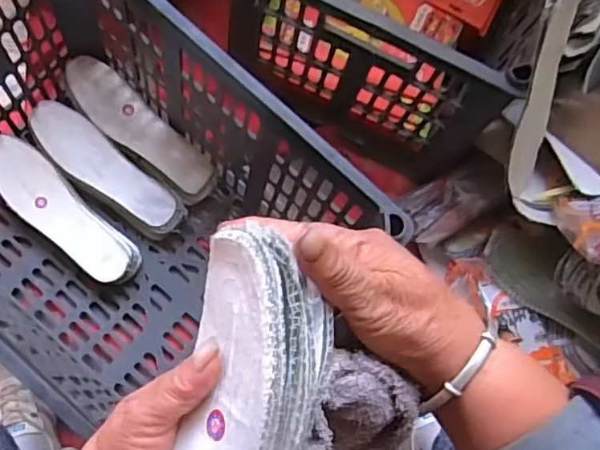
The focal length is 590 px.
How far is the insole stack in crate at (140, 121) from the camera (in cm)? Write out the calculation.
Endpoints: (66, 62), (209, 194)
Physical span ≈ 25.7 cm
Span in the image = sqrt((209 - 66)^2 + (194 - 62)^2) = 195 px
Depth = focal length * physical span / span in the image = 590 * 25.7 / 195 = 77.8 cm
